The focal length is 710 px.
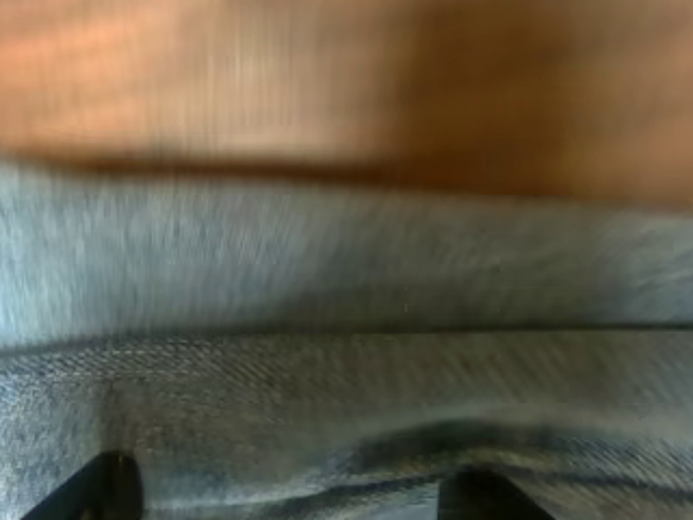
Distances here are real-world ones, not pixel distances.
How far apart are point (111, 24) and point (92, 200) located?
23 millimetres

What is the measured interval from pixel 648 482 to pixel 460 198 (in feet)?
0.16

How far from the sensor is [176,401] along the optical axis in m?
0.10

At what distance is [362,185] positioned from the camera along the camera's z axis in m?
0.09

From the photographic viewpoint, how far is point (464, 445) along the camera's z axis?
0.10 m

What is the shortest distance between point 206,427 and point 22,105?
51mm

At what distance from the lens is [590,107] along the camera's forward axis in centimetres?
8.6

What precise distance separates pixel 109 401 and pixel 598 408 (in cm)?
6.8

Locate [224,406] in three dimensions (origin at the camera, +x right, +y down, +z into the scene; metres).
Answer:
(-0.017, 0.021, 0.099)

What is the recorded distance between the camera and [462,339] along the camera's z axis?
9.6cm

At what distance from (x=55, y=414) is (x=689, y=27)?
9.8cm

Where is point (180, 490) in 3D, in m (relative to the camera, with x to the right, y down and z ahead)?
(-0.025, 0.034, 0.103)

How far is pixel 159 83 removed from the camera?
0.285 ft

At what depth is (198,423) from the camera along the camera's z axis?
10.0cm

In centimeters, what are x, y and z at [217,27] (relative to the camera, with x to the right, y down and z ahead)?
(-1.6, -2.9, 8.4)

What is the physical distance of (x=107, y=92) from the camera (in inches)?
3.43

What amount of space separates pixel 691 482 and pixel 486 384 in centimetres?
3.2

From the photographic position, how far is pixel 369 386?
98 millimetres
